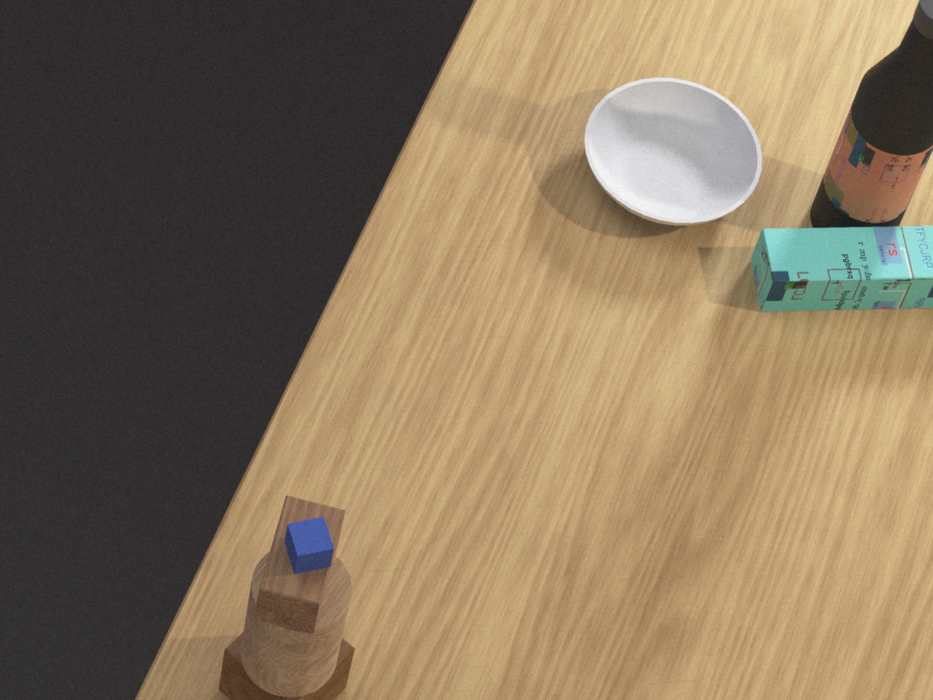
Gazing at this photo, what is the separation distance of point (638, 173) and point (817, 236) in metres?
0.134

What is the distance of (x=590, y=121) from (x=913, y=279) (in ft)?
0.789

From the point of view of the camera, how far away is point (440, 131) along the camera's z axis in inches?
80.21

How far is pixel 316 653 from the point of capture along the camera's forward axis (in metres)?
1.691

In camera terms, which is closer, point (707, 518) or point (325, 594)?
point (325, 594)

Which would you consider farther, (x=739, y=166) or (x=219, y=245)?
(x=219, y=245)

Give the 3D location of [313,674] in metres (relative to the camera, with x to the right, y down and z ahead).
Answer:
(-0.087, 0.185, 1.714)

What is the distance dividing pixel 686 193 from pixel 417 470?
29.3cm

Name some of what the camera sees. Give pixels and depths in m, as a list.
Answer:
- bowl (672,151): 2.050 m
- block (279,579): 1.638 m

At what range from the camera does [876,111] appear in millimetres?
1913

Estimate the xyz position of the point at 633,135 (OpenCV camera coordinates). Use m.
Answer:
(0.114, -0.146, 2.051)

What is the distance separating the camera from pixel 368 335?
1939mm

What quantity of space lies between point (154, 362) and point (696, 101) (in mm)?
1077

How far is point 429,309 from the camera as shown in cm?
195.7

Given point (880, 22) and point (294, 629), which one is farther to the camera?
point (880, 22)

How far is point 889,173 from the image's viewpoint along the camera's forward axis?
1949mm

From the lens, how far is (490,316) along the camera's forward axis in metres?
1.960

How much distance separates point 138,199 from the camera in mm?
3112
